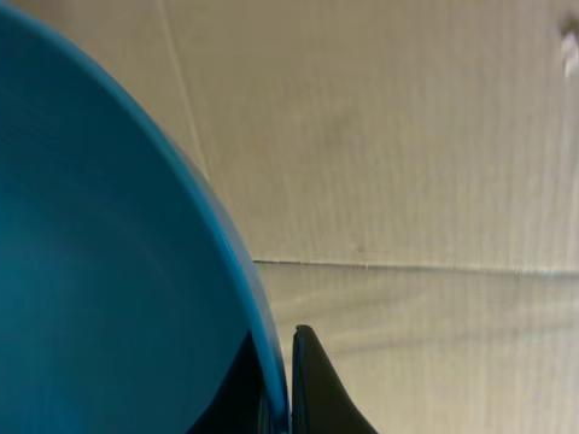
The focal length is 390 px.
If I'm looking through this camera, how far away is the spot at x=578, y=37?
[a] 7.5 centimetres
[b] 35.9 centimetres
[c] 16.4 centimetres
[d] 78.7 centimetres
[c] 16.4 centimetres
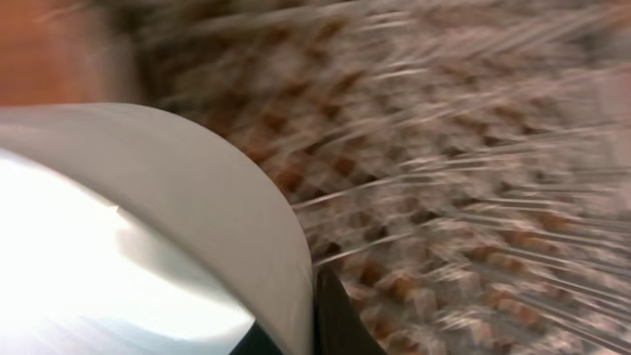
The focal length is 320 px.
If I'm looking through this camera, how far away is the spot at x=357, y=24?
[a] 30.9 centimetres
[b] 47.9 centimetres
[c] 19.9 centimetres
[a] 30.9 centimetres
